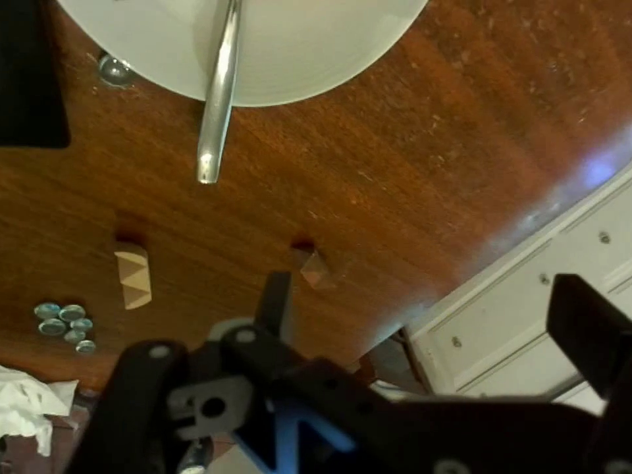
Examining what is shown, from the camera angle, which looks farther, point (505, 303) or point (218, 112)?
point (505, 303)

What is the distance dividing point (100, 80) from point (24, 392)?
0.35m

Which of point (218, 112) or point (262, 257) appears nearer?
point (218, 112)

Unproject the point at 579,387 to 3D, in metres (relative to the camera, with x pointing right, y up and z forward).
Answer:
(0.926, -0.530, 1.675)

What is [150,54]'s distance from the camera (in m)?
0.28

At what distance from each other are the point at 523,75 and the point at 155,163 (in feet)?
0.99

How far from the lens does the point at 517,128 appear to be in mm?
434

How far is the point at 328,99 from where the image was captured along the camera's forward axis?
14.20 inches

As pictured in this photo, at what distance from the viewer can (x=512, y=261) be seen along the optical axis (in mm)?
1928

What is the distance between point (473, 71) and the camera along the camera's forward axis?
0.38 m

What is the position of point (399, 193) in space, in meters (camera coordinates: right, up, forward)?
(0.079, 0.041, 0.456)

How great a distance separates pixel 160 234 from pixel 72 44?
169 mm

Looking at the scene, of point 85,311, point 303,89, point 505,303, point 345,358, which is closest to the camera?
point 303,89

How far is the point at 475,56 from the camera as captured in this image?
1.198 feet

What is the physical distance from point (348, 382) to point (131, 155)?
309mm

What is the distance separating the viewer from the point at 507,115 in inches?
16.51

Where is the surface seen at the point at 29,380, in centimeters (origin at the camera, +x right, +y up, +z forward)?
(-28.8, -14.5, 49.2)

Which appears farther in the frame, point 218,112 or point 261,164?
point 261,164

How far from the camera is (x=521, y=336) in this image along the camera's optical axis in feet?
6.08

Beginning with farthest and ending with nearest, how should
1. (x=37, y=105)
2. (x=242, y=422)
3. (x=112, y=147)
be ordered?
1. (x=112, y=147)
2. (x=37, y=105)
3. (x=242, y=422)

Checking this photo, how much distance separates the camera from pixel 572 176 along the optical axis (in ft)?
1.67

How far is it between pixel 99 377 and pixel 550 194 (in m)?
0.54

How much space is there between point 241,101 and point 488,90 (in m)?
0.21
